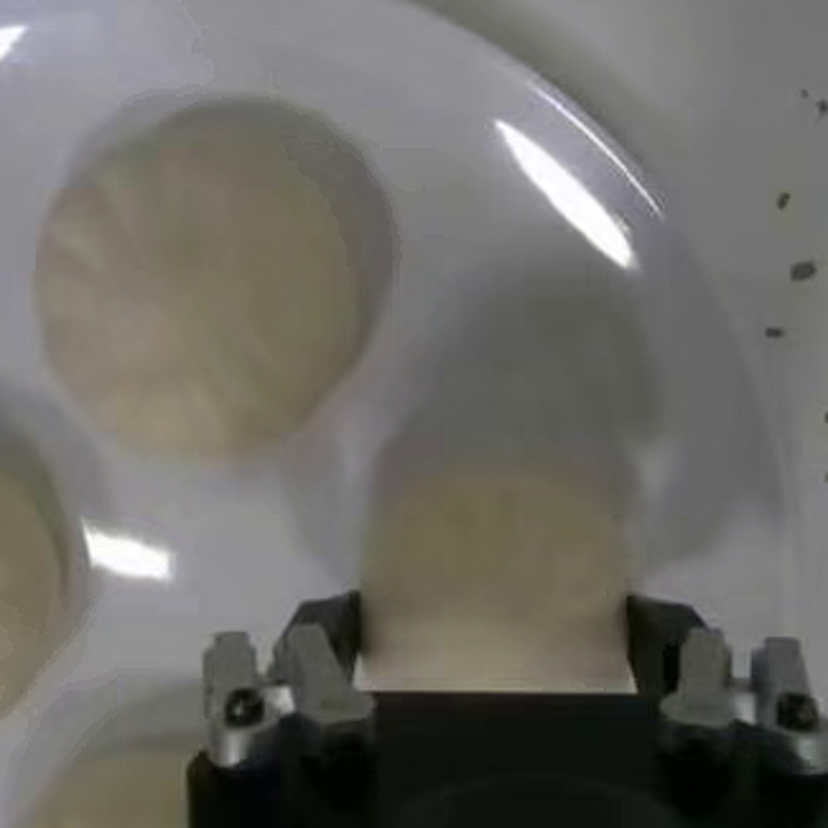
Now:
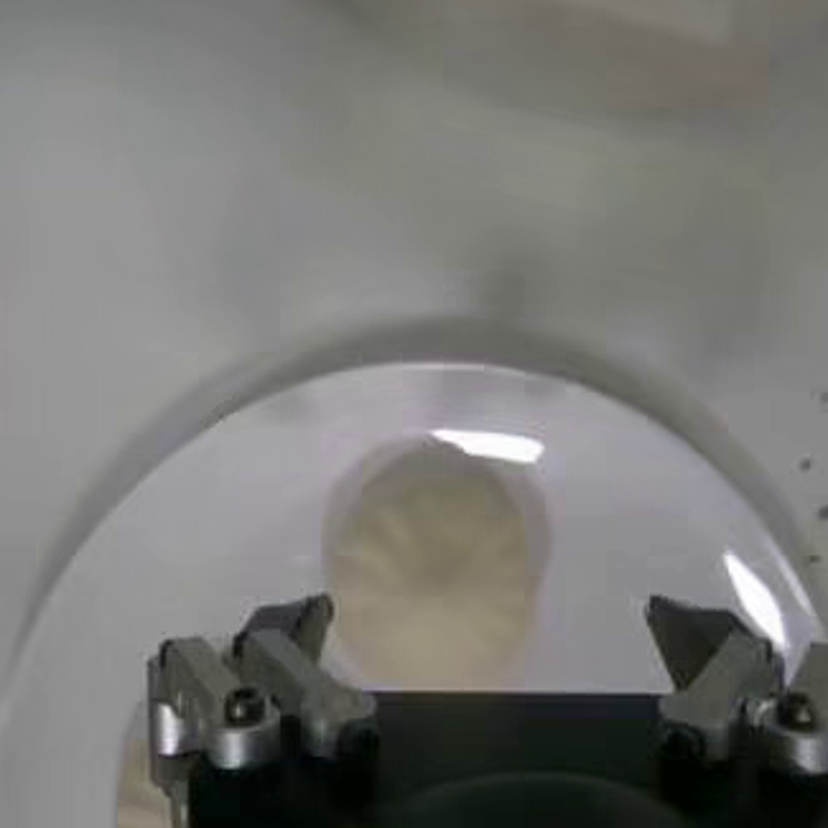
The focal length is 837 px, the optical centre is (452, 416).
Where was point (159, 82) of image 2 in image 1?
out of view
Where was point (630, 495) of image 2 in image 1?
[519, 212]
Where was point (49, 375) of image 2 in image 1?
out of view
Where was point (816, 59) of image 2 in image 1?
out of view
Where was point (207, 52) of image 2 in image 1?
out of view
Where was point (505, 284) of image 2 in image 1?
out of view
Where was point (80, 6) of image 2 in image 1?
out of view
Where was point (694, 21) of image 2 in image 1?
out of view
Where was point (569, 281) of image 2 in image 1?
out of view
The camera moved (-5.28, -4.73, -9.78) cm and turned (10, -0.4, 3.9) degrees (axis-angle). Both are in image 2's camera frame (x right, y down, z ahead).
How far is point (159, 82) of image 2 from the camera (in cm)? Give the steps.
Match in image 1: out of view, so can't triangulate
Estimated depth ~ 34.5 cm
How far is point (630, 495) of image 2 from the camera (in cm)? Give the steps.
Match in image 1: (519, 212)
Lens distortion: small
Corrected for the turn = (519, 212) rotated by (-10, 0.4, -3.9) degrees = (514, 358)
Shift in y = 358 - 495 = -137 px
Pixels from centre = 358 - 416 = -58 px
Depth = (focal length * move down - pixels from centre * move ahead) / shift = (837 * (-4.73) - (-58) * (-9.78)) / (-137) = (-3959.01 - 567.24) / (-137) = -4526.25 / (-137) = 33.0 cm
